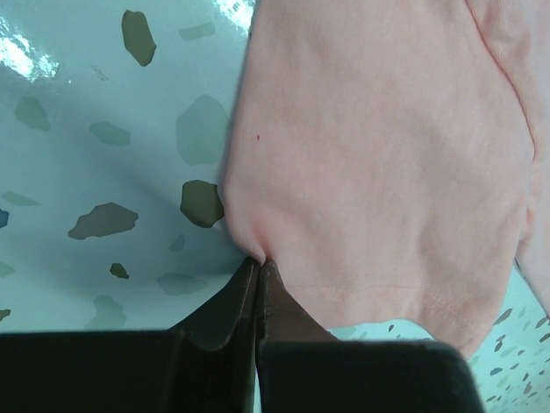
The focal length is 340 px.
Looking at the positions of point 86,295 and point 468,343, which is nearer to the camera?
point 86,295

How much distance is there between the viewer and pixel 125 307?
138 mm

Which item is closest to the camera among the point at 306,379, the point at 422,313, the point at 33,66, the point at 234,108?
the point at 306,379

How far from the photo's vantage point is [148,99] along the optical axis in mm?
105

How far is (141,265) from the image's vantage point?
13.2 cm

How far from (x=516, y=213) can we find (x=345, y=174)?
10.7 cm

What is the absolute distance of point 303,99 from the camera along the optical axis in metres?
0.120

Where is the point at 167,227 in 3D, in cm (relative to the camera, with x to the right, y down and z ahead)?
(-4.0, 0.8, 12.8)

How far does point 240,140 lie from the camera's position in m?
0.119

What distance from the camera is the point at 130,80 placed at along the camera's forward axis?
10.1 cm

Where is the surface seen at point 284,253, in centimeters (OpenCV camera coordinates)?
(0.4, 2.1, 14.9)

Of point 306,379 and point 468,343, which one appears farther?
point 468,343

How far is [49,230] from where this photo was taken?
113 millimetres

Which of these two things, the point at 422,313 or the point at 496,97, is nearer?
the point at 496,97

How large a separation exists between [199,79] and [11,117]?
5.3 cm

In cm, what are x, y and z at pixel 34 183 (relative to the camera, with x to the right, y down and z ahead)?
(-7.4, -0.7, 10.5)

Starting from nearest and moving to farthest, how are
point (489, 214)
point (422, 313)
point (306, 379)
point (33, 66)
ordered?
point (306, 379) → point (33, 66) → point (489, 214) → point (422, 313)

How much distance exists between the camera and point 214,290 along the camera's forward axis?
0.150 meters

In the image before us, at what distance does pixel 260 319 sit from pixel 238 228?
56mm

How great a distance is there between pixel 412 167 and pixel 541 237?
13.5 centimetres

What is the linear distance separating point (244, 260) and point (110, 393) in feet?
0.355

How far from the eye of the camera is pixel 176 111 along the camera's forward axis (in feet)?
0.359
